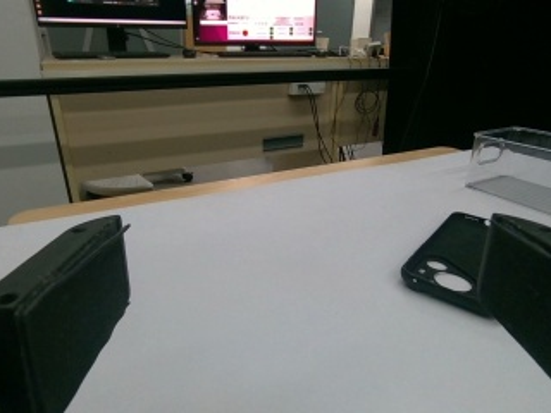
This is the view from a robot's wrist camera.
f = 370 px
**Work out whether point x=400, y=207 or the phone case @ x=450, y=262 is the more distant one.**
That would be point x=400, y=207.

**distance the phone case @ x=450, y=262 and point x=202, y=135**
The distance is about 1.329 m.

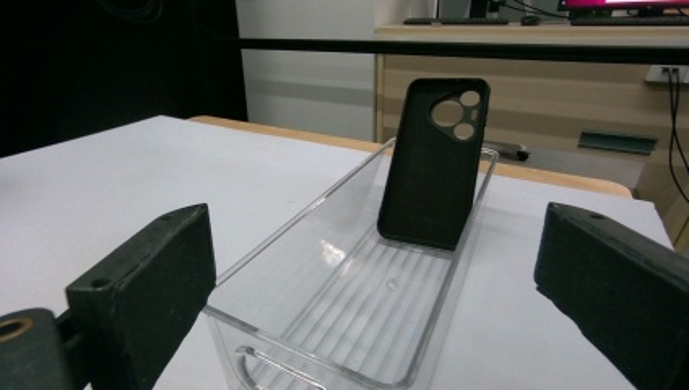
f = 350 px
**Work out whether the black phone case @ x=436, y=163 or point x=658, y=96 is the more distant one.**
That would be point x=658, y=96.

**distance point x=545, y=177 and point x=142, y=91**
The distance is about 1.538 m.

